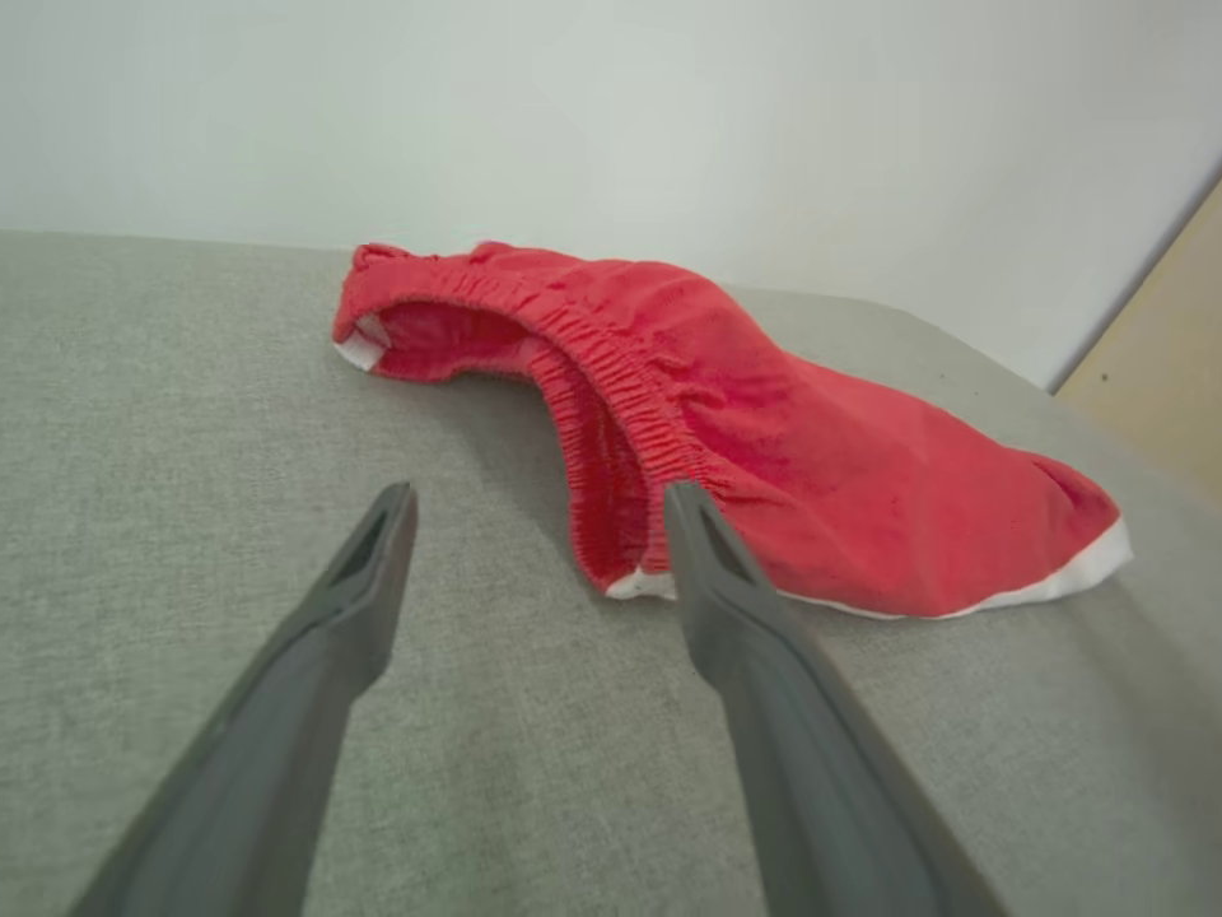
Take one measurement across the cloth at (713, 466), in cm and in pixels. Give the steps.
True size ≈ 26.6 cm
Opposite edges: (347, 276), (985, 607)
Apparent size = √((985 - 347)² + (607 - 276)²) = 719 px
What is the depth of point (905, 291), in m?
0.85
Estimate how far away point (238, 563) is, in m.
0.17
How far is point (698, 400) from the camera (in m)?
0.18
